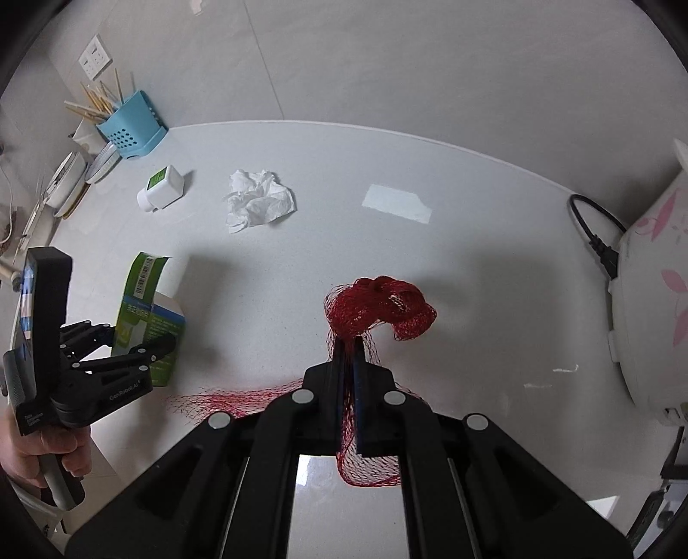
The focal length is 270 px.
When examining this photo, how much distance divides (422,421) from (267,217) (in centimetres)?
24.2

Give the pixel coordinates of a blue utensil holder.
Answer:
(131,129)

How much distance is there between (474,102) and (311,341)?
0.284 meters

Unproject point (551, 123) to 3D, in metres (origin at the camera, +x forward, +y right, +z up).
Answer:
(0.176, 0.208, 0.162)

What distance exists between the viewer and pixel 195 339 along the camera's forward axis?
0.221m

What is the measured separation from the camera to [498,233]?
225 millimetres

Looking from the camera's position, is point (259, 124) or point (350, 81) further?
point (259, 124)

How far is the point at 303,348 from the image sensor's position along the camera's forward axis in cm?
20.8

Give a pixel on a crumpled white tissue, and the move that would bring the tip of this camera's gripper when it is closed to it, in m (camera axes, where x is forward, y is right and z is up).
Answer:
[258, 200], offset (0.123, -0.095, 0.119)

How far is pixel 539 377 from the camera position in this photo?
0.171 meters

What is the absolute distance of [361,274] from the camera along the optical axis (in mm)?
226

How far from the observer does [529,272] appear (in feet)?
0.678

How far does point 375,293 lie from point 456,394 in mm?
123

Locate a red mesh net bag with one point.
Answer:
[379, 309]

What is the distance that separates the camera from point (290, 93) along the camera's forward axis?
0.919ft

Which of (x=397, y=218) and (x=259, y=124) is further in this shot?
(x=259, y=124)

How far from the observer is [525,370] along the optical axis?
0.176m

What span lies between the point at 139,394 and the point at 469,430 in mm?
204

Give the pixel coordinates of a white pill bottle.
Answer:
[161, 187]

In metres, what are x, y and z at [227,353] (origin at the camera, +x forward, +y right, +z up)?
(0.212, -0.109, -0.065)

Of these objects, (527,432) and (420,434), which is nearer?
(420,434)
